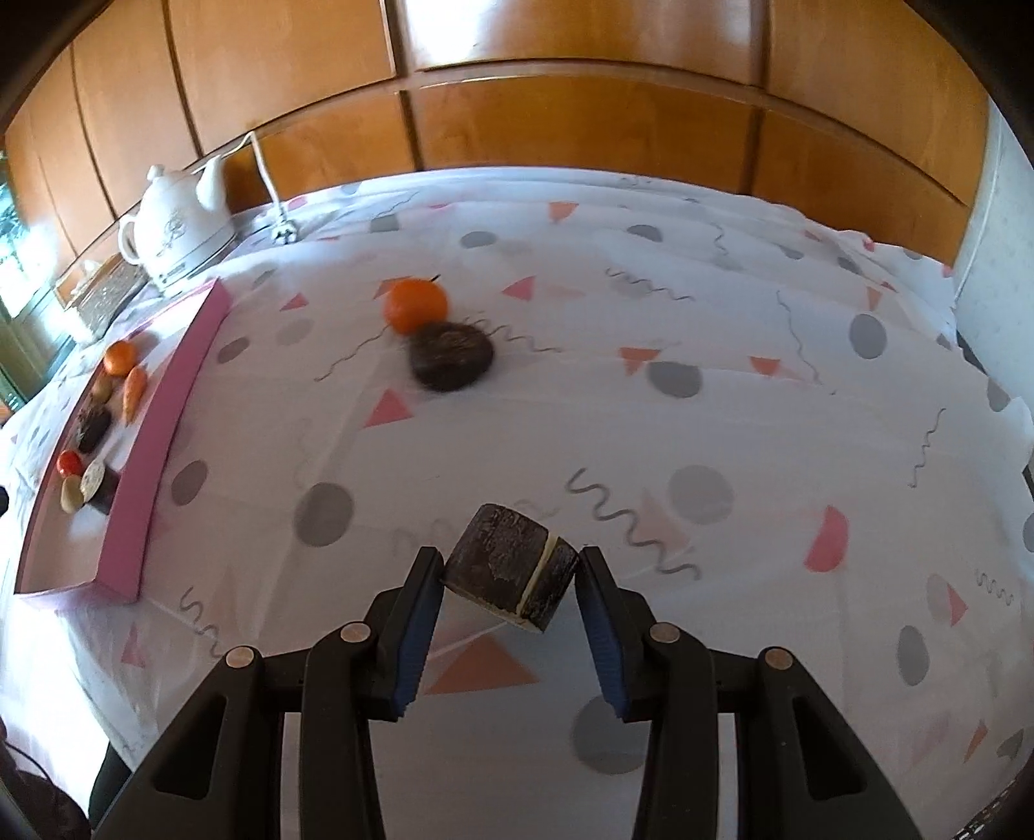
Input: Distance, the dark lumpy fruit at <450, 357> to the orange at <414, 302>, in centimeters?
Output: 4.9 centimeters
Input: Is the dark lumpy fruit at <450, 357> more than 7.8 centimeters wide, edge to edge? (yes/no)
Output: No
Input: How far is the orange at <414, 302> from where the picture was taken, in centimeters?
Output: 20.8 centimeters
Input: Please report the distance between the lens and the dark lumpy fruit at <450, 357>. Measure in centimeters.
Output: 18.9 centimeters
